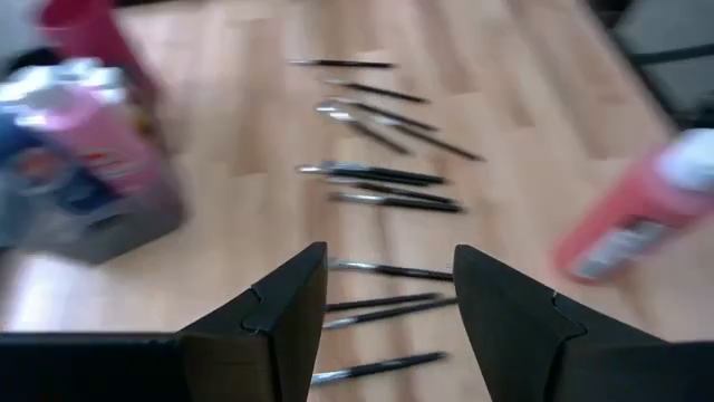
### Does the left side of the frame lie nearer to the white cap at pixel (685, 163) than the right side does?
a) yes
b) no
b

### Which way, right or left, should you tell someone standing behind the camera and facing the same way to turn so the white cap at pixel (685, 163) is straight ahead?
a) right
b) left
a

